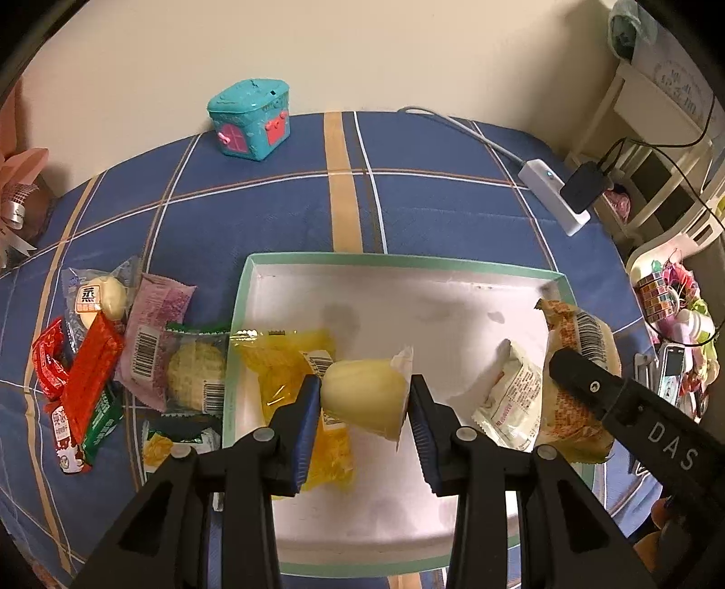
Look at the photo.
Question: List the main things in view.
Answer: Gripper, tray, snack packets, teal box, power strip, tablecloth

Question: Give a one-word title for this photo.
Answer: Snacks

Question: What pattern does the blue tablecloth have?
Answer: It has crossing stripes in tan, white and dark tones.

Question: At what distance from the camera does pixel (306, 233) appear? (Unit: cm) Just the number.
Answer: 24.5

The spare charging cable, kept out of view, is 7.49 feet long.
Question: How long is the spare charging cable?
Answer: The spare charging cable is 7.49 feet long.

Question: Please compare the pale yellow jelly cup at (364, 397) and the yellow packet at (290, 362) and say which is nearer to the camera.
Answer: pale yellow jelly cup

